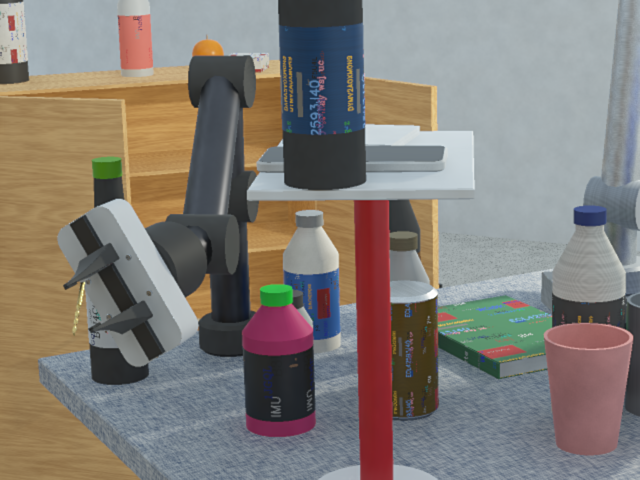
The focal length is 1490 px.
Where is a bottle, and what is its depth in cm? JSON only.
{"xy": [315, 277], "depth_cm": 159.5}
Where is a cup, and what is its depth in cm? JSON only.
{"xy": [587, 384], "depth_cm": 129.1}
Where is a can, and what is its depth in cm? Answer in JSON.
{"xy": [414, 350], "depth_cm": 139.0}
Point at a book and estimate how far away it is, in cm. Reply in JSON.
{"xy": [495, 335], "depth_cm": 160.1}
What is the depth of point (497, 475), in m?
1.277
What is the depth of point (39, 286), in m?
2.797
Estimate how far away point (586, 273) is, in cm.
135.8
